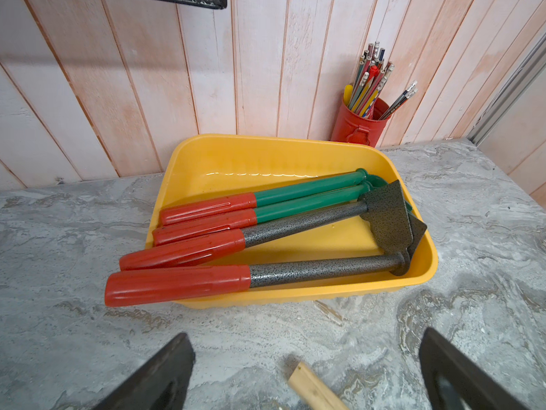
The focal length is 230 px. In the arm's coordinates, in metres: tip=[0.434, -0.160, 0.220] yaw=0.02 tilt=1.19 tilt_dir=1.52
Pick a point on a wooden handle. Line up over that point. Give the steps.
Wooden handle: pixel (306, 383)
Going straight down, the gripper lands at: (273, 389)
Offset right in the picture ≈ 0.032 m
Offset up in the picture ≈ 0.004 m
Picture right, in the arm's axes = (cos(yaw), sin(yaw)) = (cos(0.02), sin(0.02)) = (1.000, 0.020)
Picture up, in the arm's axes = (-sin(yaw), cos(yaw)) = (-0.020, 1.000)
Move = offset right × picture right + offset up × picture up = 0.032 × (1.000, 0.020) + 0.004 × (-0.020, 1.000) = (0.032, 0.005) m
New position = tip + move = (0.434, -0.160) + (0.032, 0.005) = (0.466, -0.155) m
Length of the move = √(0.032² + 0.005²) = 0.032 m
Lined up before moving (within 0.02 m)? 0.032 ≥ 0.02, so no
